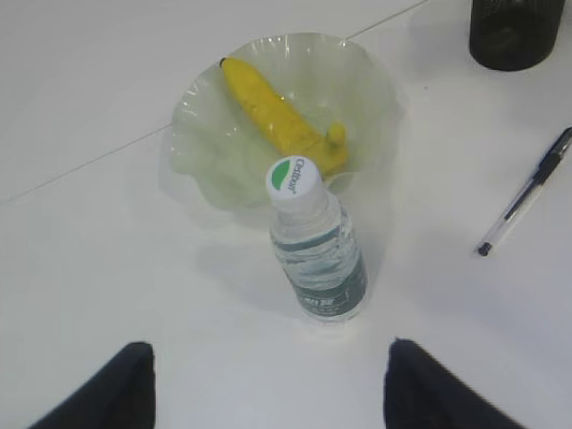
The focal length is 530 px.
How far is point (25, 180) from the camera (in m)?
0.63
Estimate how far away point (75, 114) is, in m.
0.67
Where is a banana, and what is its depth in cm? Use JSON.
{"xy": [273, 115], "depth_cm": 51.6}
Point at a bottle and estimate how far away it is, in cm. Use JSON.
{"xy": [312, 228], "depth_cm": 32.6}
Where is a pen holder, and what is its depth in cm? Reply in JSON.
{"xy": [512, 31], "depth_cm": 48.7}
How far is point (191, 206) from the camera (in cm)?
54.5
